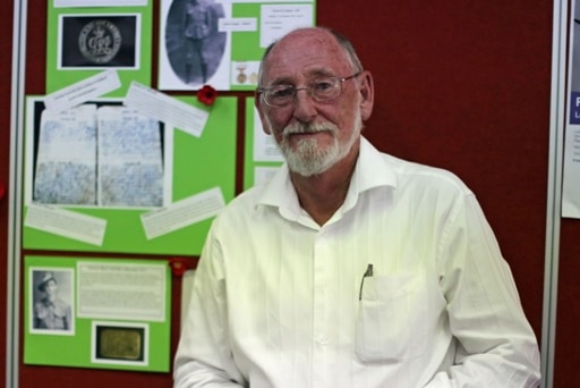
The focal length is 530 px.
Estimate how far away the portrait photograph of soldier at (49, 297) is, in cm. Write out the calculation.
Edge pixels: (51, 268), (51, 333)
Real size: about 17.1 cm
Size in the image = 333 - 268 = 65 px
Depth = focal length * real size / size in the image = 530 * 17.1 / 65 = 139.4 cm
